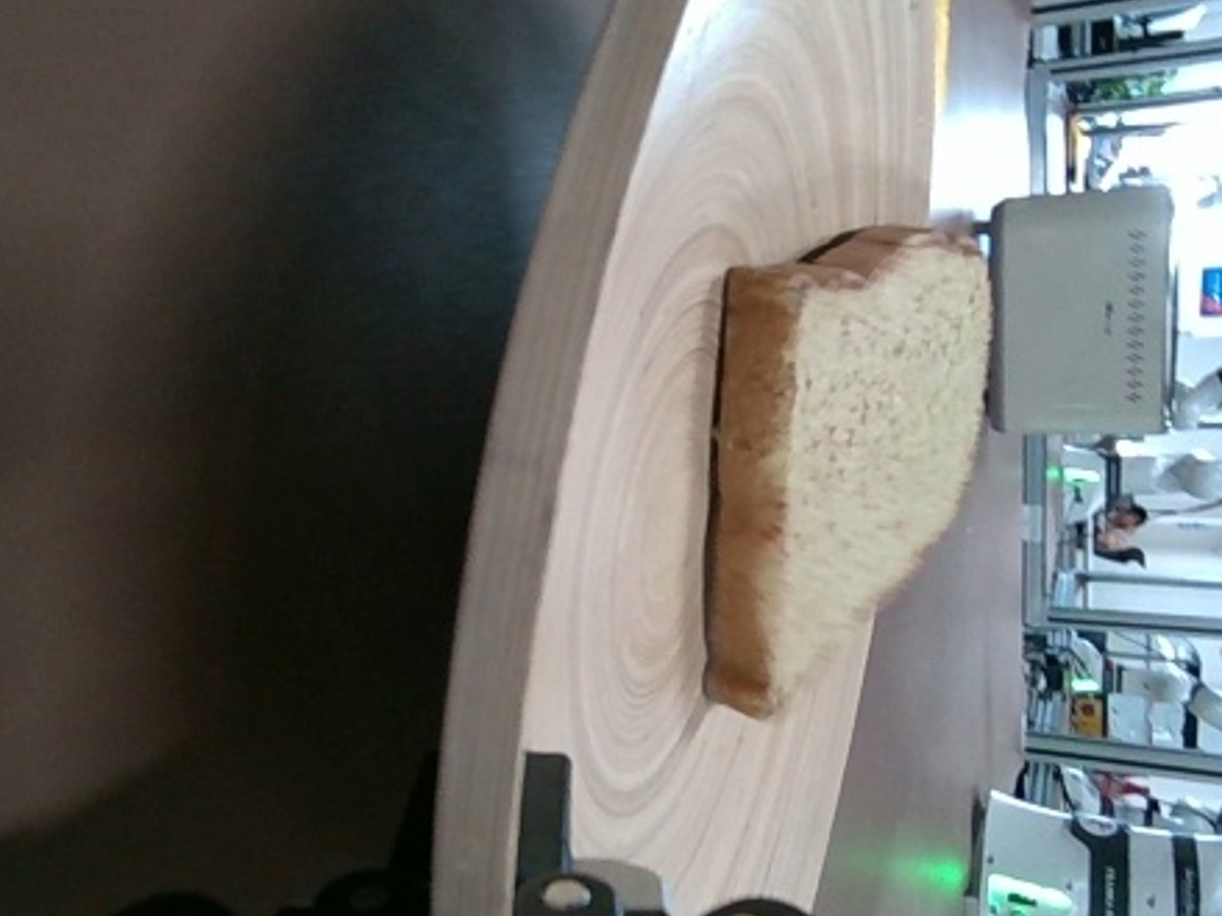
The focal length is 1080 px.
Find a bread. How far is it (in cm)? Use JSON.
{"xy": [858, 346], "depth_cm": 25.6}
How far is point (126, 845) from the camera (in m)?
0.151
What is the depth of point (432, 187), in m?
0.217
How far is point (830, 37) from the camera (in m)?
0.250
